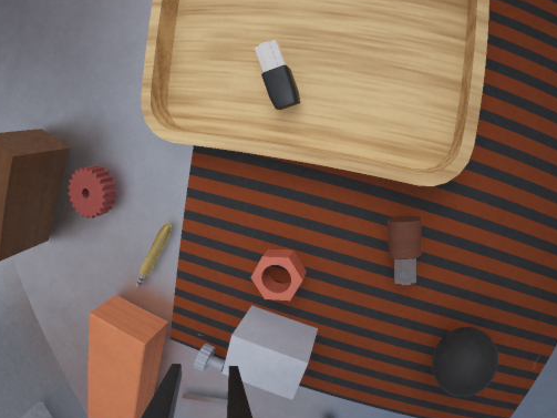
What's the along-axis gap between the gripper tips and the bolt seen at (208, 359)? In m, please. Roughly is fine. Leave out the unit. 0.10
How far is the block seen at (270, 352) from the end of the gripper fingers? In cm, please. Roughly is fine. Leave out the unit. 8
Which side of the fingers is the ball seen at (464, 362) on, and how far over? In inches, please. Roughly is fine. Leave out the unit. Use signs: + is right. +5
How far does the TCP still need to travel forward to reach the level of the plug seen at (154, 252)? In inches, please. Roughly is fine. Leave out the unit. 5
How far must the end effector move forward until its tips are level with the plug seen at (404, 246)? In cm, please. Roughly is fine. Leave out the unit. 7
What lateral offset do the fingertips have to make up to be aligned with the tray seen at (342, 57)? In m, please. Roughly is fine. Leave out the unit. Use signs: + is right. +0.06
